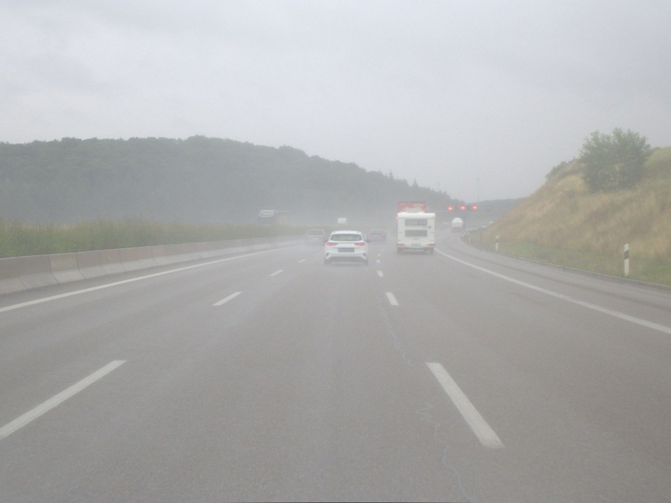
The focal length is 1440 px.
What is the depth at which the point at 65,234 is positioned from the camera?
1578 inches

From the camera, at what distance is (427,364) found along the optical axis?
632 inches

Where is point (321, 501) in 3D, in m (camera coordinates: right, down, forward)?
(-0.08, 1.37, 7.92)

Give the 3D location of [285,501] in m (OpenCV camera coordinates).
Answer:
(-0.27, 1.37, 7.90)

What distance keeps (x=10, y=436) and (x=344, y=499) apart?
3399 millimetres

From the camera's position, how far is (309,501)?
26.0 feet

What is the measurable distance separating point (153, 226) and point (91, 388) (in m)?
43.3

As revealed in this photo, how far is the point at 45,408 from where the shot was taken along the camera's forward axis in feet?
39.3

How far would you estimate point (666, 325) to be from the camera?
2287cm

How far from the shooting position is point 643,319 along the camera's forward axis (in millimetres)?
24171

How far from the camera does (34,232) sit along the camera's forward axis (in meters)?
37.2

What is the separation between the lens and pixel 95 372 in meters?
15.0

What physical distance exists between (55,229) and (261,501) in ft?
106

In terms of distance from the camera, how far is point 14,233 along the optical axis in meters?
35.0

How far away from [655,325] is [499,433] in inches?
508

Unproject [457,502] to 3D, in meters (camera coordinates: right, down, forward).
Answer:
(0.67, 1.38, 7.96)

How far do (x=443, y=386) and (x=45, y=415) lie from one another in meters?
4.06
